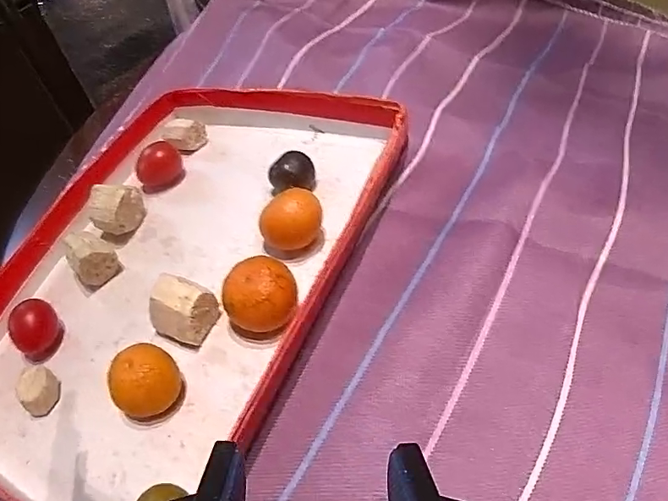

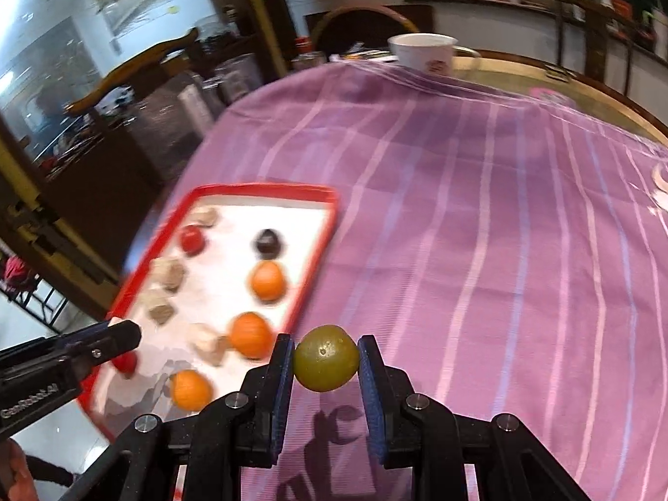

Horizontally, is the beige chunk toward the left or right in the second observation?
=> left
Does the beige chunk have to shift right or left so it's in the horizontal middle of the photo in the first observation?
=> right
